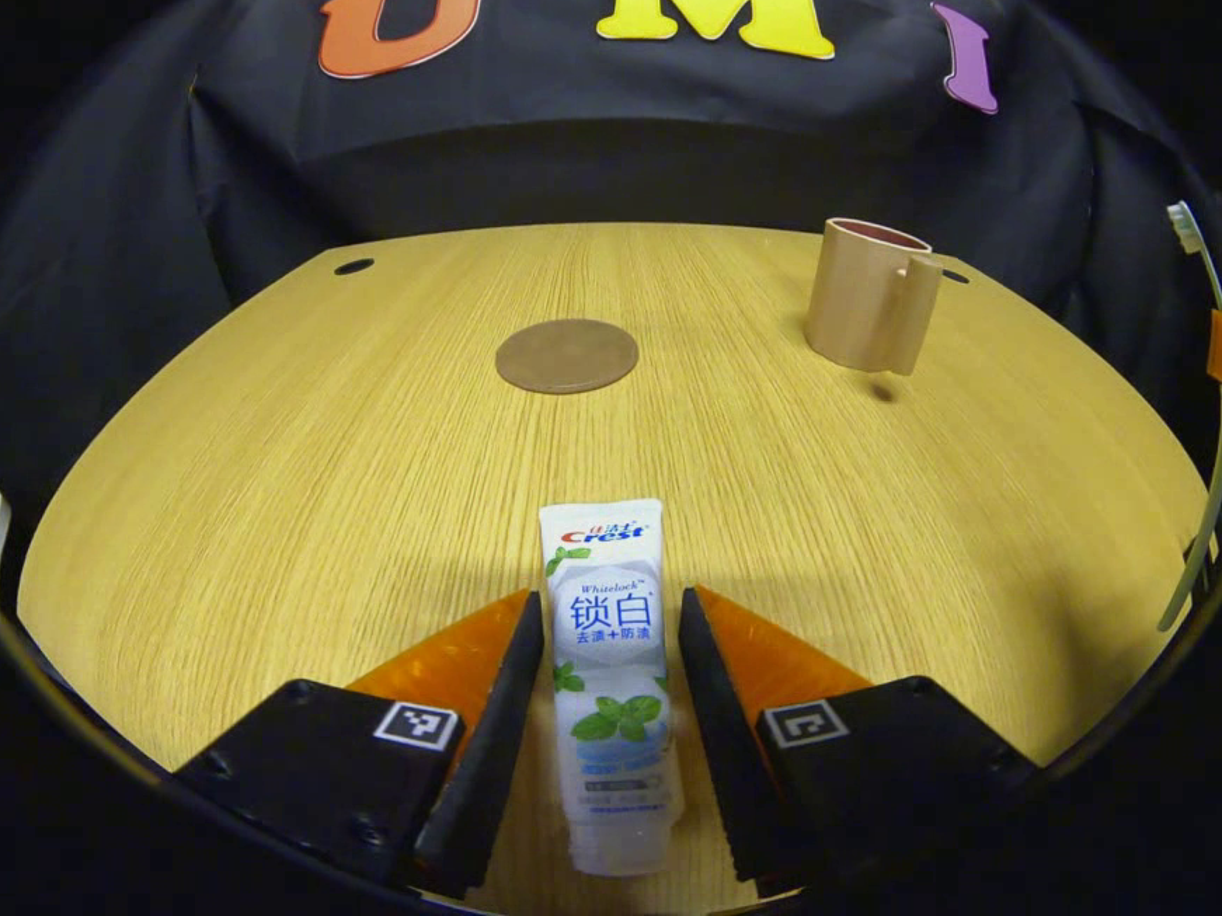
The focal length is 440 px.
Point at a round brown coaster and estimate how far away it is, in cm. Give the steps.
Position in the image: (561, 357)
Edges: (495, 362), (636, 349)
Apparent size = √((636 − 495)² + (362 − 349)²) = 142 px
Physical size ≈ 9.2 cm
Depth = focal length × physical size ÷ apparent size = 440 × 9.2 ÷ 142 = 28.5 cm
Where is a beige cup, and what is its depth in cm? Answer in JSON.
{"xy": [874, 293], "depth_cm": 23.4}
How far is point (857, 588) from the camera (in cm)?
14.9
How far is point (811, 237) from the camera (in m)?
0.578
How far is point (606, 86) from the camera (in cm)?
44.6
